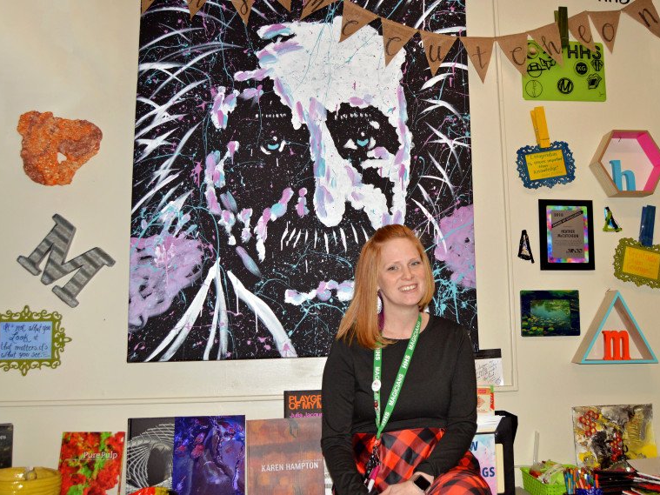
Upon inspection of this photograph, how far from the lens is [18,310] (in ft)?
7.65

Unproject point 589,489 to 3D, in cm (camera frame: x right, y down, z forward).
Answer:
(95, 88, 215)

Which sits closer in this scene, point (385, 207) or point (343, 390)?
point (343, 390)

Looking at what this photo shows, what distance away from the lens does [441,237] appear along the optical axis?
8.14 feet

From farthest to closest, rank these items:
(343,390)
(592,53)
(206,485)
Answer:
(592,53) > (206,485) > (343,390)

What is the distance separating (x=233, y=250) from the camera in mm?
2413

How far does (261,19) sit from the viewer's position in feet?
8.29

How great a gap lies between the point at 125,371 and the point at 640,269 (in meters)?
2.20

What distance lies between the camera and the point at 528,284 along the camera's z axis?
2.52 m

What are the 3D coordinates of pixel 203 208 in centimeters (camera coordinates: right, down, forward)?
(-52, -16, 242)

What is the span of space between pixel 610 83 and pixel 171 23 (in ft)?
6.41

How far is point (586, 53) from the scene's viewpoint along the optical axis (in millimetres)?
2644

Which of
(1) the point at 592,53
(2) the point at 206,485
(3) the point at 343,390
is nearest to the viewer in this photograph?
(3) the point at 343,390

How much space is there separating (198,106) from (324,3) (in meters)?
0.68

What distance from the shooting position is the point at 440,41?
100.0 inches

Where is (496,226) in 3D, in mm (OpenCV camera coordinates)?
(714, -90, 2532)

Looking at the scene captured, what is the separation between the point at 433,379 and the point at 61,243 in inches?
61.5

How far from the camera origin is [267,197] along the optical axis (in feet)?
8.02

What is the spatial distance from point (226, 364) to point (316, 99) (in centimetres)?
116

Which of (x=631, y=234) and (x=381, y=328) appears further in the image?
(x=631, y=234)

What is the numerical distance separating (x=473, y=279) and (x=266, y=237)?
0.88 metres

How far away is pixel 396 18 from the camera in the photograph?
2.58 m

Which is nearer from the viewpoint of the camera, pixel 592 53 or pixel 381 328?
pixel 381 328
